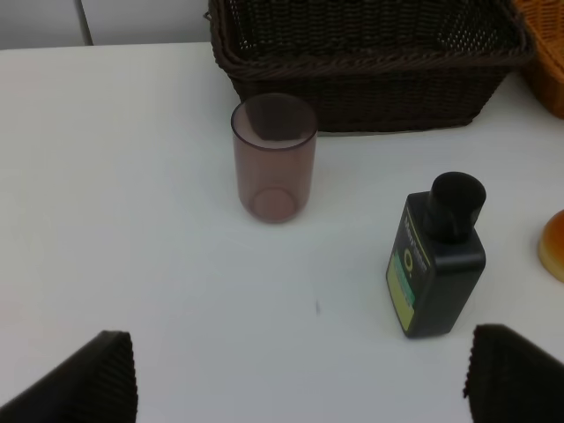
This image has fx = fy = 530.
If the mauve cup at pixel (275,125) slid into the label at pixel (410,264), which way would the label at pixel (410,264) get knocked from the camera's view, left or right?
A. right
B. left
A
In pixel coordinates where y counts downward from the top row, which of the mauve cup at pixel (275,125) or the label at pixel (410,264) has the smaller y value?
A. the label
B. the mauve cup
B
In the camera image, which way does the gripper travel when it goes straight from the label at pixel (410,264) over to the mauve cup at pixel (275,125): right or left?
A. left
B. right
A
